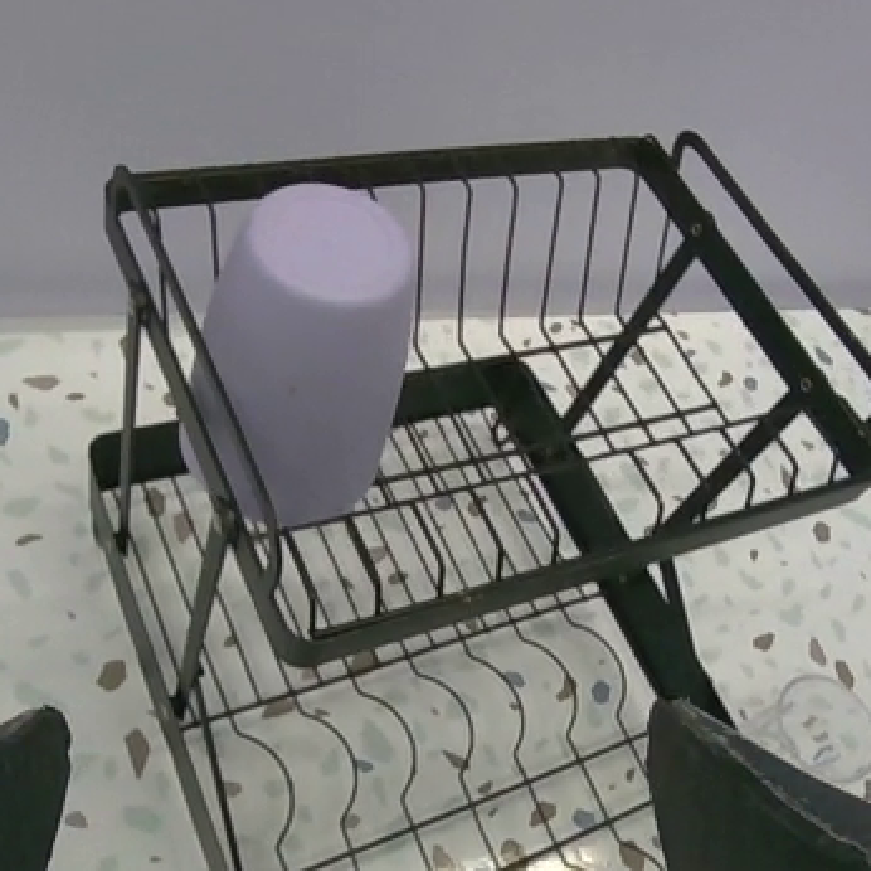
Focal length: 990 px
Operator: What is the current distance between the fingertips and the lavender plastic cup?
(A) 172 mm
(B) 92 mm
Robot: A
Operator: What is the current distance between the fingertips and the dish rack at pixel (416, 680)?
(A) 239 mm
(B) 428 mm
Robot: B
